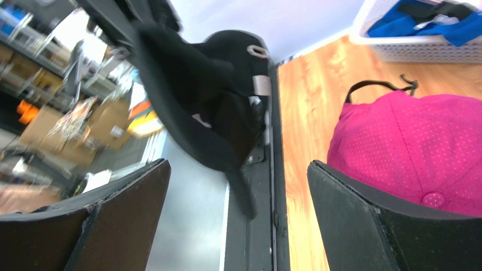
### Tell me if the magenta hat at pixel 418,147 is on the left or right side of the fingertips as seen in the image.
right

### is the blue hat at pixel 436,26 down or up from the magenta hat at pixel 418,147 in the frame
up

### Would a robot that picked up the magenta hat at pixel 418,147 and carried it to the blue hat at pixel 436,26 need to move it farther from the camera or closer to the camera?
farther

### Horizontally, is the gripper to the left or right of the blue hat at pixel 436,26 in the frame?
left

